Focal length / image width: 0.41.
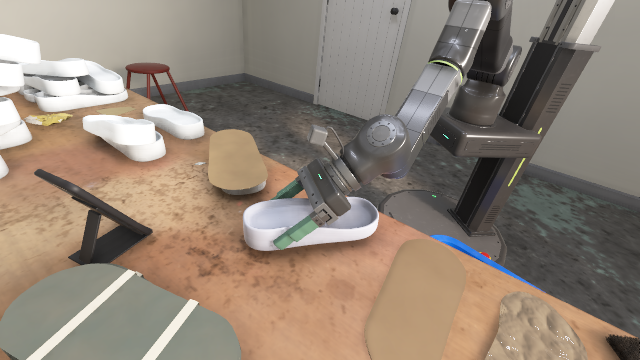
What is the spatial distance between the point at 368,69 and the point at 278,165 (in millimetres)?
2380

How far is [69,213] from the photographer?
0.498m

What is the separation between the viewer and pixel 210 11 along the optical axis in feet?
10.167

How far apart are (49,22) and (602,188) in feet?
14.296

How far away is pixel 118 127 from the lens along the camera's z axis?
58.8 centimetres

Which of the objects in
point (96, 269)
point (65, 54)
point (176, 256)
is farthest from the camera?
point (65, 54)

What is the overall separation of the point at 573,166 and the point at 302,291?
2.603 m

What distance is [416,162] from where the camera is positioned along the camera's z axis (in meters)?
2.282

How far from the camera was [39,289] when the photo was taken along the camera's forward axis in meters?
0.330

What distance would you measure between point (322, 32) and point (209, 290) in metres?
3.008

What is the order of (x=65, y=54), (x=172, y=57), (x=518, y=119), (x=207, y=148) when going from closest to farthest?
(x=207, y=148) → (x=518, y=119) → (x=65, y=54) → (x=172, y=57)

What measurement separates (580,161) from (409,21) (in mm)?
1725

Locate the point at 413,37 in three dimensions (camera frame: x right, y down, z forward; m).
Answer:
(0.812, -1.237, 2.414)

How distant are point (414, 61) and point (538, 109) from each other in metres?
1.786

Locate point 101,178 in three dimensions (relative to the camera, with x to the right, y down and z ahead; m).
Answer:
(-0.466, -0.003, 0.593)

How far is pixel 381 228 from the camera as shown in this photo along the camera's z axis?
1.808 feet

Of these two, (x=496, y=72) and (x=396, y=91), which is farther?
(x=396, y=91)

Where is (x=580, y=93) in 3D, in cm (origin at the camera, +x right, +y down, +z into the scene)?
(181.4, -60.2, 193.5)

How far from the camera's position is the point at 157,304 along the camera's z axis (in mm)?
329

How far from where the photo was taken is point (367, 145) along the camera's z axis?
0.428 metres

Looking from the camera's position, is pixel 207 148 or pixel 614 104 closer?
pixel 207 148

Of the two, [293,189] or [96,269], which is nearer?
[96,269]

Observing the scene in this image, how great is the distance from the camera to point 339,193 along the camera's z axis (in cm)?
41.3
